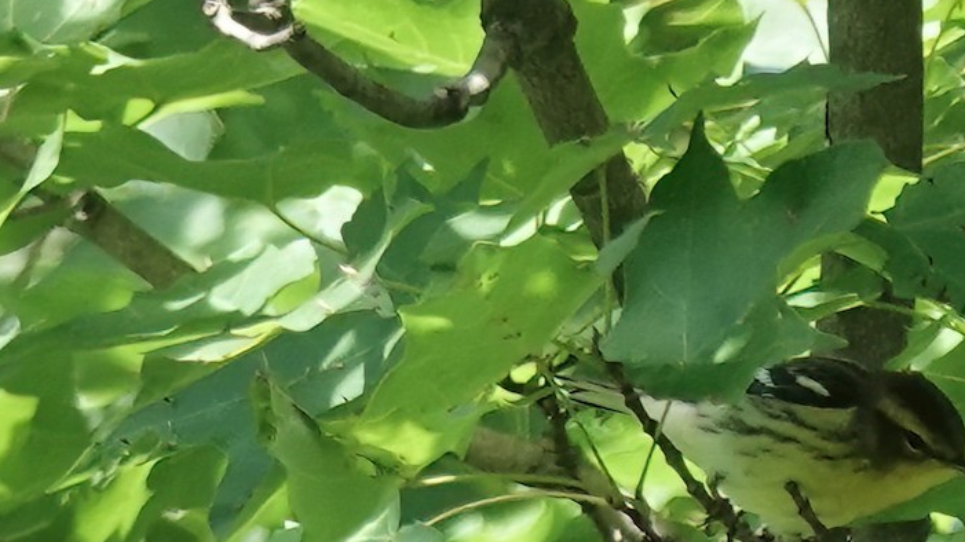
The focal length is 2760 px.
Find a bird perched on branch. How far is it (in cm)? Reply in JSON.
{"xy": [819, 443], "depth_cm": 85.3}
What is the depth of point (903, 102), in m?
0.717
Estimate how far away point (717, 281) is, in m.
0.567
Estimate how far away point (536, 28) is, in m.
0.680
